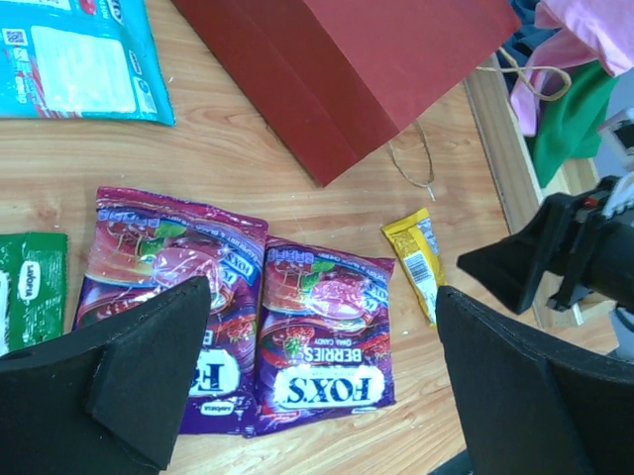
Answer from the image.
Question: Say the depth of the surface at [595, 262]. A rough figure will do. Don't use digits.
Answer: twenty-eight centimetres

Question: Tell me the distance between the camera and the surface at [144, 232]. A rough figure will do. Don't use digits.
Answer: twenty-seven centimetres

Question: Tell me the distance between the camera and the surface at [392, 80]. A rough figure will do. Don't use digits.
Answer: thirty centimetres

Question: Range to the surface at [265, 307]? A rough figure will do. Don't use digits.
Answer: thirty-two centimetres

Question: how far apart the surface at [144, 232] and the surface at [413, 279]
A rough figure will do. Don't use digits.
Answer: twenty-seven centimetres

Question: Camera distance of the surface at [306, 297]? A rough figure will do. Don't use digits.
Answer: thirty-two centimetres

